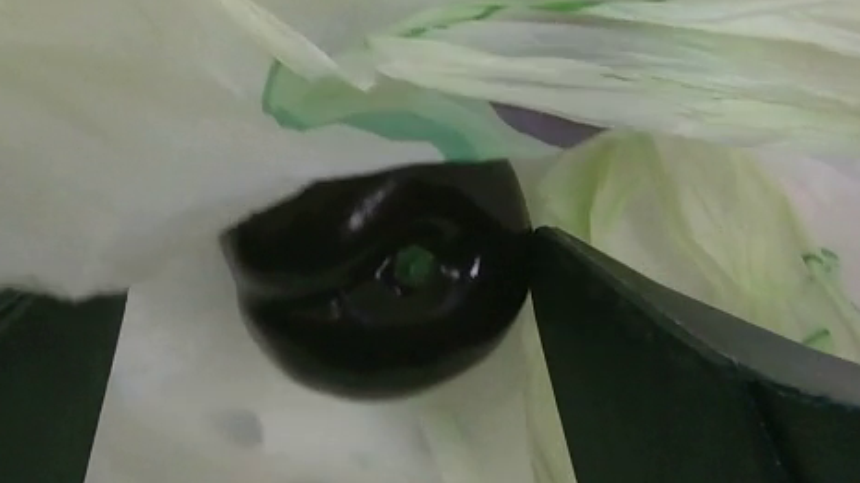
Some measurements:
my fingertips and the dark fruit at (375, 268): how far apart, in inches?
0.7 in
